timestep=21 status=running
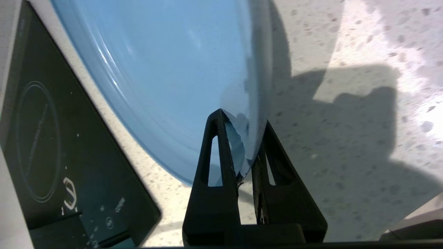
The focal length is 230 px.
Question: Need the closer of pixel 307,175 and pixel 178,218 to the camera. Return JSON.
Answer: {"estimate": "pixel 307,175"}

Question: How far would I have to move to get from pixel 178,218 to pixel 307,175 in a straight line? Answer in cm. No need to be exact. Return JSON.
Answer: {"estimate_cm": 12}

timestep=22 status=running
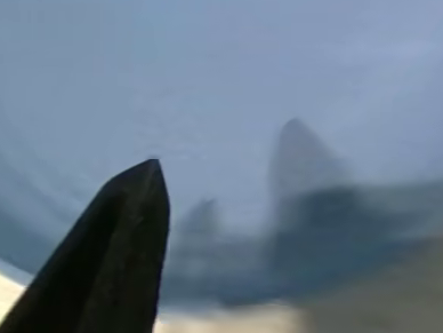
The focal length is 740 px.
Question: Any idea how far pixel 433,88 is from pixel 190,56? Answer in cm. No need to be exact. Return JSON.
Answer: {"estimate_cm": 7}

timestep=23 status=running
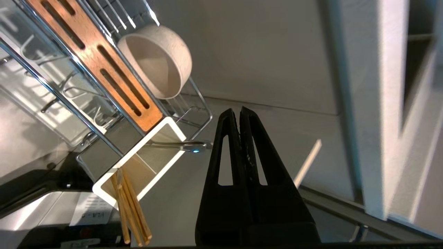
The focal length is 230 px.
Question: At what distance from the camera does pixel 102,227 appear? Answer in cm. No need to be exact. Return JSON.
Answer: {"estimate_cm": 69}

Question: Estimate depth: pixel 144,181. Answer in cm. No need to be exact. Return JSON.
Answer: {"estimate_cm": 38}

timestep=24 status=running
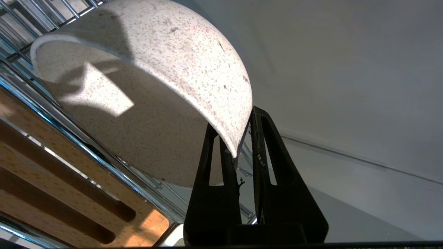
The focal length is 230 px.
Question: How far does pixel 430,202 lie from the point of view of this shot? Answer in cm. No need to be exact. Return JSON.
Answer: {"estimate_cm": 20}

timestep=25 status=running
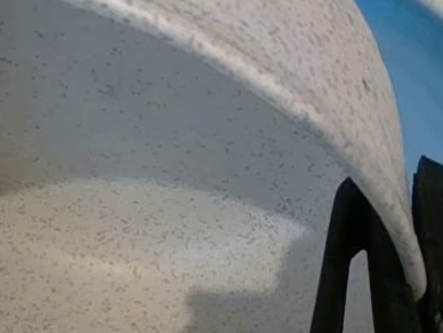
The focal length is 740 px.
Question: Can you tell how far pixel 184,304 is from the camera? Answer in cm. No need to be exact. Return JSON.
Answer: {"estimate_cm": 20}

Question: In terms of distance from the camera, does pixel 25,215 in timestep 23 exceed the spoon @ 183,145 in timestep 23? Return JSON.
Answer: {"estimate": true}

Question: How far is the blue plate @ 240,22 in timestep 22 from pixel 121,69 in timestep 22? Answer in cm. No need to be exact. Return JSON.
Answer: {"estimate_cm": 4}

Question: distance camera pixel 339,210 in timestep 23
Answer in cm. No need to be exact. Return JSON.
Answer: {"estimate_cm": 59}

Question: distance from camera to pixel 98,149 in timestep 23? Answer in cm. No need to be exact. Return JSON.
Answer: {"estimate_cm": 41}

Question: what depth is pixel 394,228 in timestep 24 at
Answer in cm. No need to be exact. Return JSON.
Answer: {"estimate_cm": 21}

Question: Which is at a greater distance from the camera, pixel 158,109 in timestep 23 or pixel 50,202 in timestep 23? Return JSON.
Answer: {"estimate": "pixel 50,202 in timestep 23"}

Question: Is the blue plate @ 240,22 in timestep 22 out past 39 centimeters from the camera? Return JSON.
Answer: {"estimate": false}

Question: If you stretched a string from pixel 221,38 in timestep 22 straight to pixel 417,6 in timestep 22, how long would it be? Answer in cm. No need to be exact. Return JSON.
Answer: {"estimate_cm": 5}

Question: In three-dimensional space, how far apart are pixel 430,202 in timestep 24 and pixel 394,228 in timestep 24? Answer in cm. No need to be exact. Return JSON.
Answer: {"estimate_cm": 4}

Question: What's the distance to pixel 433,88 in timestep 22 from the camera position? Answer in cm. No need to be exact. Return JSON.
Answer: {"estimate_cm": 18}

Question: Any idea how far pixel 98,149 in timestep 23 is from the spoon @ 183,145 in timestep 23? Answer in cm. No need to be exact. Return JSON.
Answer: {"estimate_cm": 16}

